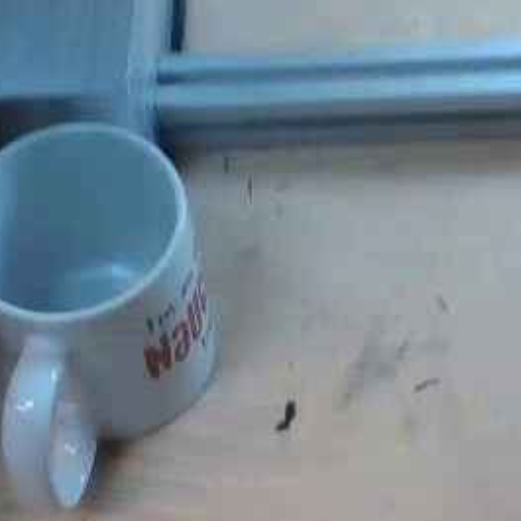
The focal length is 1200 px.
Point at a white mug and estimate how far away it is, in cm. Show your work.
Pixel: (77, 238)
Endpoints: (50, 129), (120, 435)
Size in the image = √((120 - 50)² + (435 - 129)²) = 314 px
True size ≈ 12.0 cm
Depth = focal length · true size / size in the image = 1200 · 12.0 / 314 = 45.9 cm
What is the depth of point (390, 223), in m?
0.507
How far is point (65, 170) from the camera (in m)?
0.441
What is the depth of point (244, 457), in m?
0.461
